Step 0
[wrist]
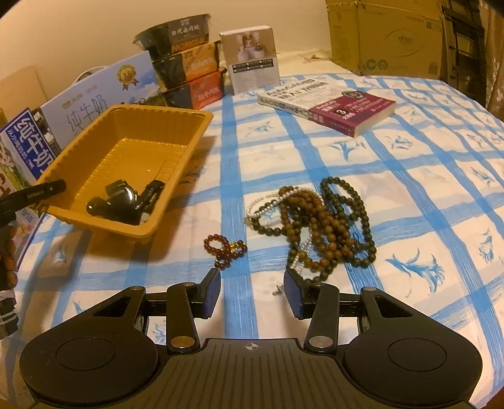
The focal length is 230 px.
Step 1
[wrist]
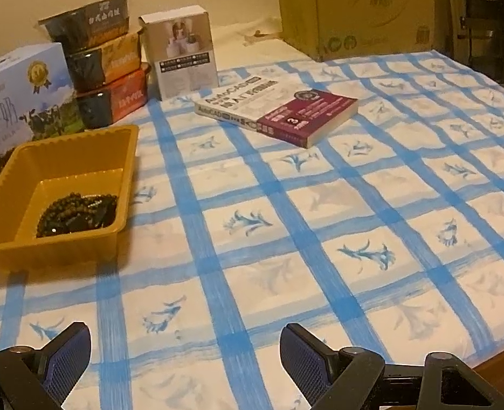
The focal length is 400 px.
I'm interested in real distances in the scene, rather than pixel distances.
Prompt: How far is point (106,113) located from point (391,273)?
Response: approx 62.4 cm

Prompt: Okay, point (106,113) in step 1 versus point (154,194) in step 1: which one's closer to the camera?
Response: Point (154,194) in step 1.

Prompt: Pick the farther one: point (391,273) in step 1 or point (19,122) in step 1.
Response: Farther: point (19,122) in step 1

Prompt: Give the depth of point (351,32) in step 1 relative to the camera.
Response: Close to 99.7 cm.

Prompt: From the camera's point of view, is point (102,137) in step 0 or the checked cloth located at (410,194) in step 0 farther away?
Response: It would be point (102,137) in step 0.

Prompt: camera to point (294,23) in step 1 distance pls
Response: Its depth is about 109.2 cm.

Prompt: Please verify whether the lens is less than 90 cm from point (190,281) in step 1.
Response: Yes

